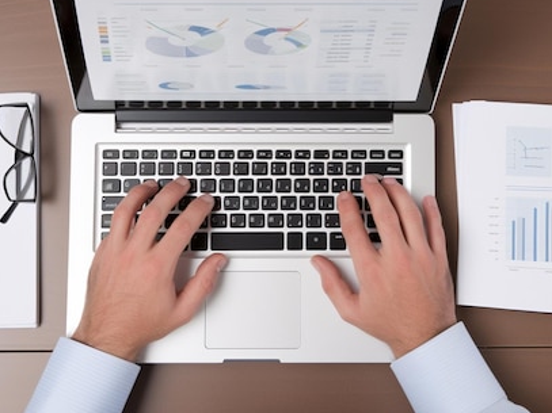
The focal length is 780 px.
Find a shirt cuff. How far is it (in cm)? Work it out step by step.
Position in the image: (446, 379)
Endpoints: (404, 355), (491, 404)
Size in pixels = sqrt((491 - 404)^2 + (404 - 355)^2) = 100 px
Real size: about 8.5 cm
Depth = focal length * real size / size in pixels = 780 * 8.5 / 100 = 66.3 cm
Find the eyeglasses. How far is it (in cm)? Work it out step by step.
Position in the image: (22, 155)
Endpoints: (10, 218), (15, 103)
Size in pixels = sqrt((15 - 10)^2 + (218 - 103)^2) = 115 px
Real size: about 10.7 cm
Depth = focal length * real size / size in pixels = 780 * 10.7 / 115 = 72.6 cm
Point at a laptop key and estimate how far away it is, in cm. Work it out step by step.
Position in the image: (247, 241)
Endpoints: (210, 241), (284, 241)
Size in pixels = 284 - 210 = 74 px
Real size: about 6.6 cm
Depth = focal length * real size / size in pixels = 780 * 6.6 / 74 = 69.6 cm
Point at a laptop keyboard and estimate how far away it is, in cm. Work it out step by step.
Position in the image: (251, 191)
Endpoints: (99, 186), (400, 180)
Size in pixels = sqrt((400 - 99)^2 + (186 - 180)^2) = 301 px
Real size: about 27.5 cm
Depth = focal length * real size / size in pixels = 780 * 27.5 / 301 = 71.3 cm
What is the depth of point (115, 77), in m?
0.676
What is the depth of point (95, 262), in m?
0.694
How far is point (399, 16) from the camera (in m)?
0.613
